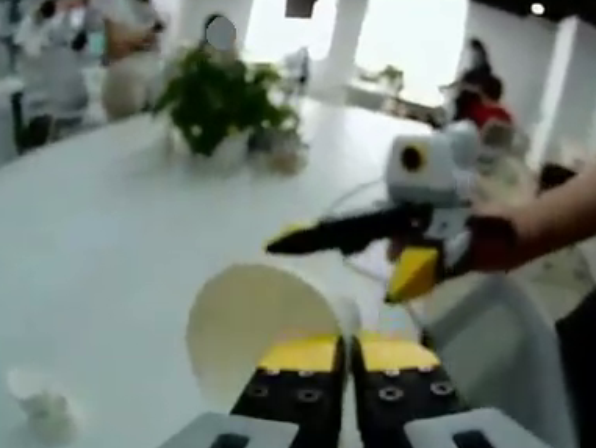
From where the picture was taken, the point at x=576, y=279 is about 200 centimeters away.
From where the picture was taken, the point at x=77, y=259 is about 50 centimeters away.
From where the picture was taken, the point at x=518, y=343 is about 32 centimeters away.
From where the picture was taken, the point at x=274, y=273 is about 12 centimeters away.
